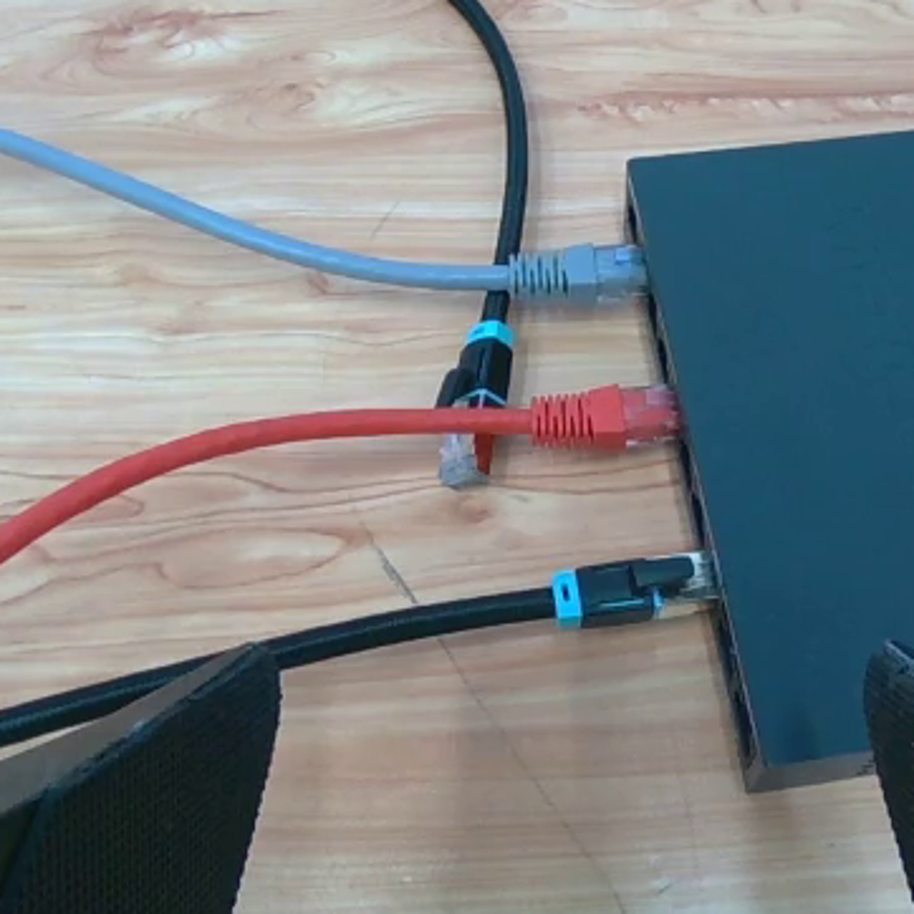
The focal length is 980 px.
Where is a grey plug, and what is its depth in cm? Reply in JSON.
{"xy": [576, 271], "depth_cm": 24.4}
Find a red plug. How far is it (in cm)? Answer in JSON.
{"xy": [602, 415], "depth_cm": 22.5}
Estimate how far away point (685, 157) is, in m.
0.250
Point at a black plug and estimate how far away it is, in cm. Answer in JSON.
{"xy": [640, 587], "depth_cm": 20.2}
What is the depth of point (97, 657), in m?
0.219
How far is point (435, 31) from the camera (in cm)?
31.1
